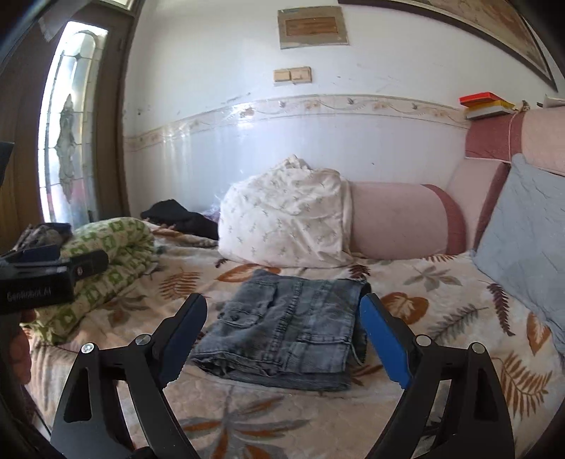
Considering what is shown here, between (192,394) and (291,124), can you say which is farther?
(291,124)

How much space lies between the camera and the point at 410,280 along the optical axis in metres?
0.46

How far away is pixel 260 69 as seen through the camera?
79.6 cm

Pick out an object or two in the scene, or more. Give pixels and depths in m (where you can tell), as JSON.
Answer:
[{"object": "leaf-patterned bed cover", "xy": [441, 311], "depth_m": 0.325}, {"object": "white pillow", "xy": [283, 222], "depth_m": 0.573}, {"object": "grey-blue cushion", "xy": [523, 240]}, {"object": "pink bolster", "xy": [399, 219], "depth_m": 0.598}]

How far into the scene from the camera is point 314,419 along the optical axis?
18.1 cm

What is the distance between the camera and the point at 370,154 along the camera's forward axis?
81.4 cm

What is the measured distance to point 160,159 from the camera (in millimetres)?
1048

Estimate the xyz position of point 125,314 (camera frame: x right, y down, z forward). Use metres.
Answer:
(-0.329, 0.166, 0.352)

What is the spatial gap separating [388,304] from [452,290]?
0.19 m

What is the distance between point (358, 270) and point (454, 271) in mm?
295

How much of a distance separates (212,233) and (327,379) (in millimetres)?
611

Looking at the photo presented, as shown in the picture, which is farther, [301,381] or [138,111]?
[138,111]

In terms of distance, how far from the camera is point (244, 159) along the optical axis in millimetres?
945

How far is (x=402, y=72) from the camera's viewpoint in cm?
65.1

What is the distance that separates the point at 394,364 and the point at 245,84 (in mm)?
1105

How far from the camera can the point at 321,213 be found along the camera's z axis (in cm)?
60.4

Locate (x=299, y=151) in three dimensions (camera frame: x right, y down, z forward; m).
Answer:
(0.083, -0.362, 0.880)

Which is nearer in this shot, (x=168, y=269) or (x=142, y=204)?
(x=168, y=269)
